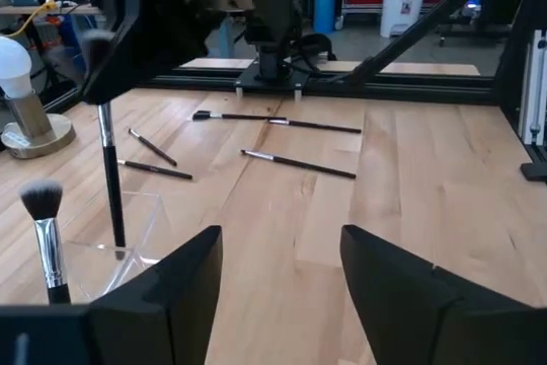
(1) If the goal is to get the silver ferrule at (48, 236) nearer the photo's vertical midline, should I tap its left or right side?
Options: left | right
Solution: left
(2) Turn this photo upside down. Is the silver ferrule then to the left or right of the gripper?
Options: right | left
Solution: right
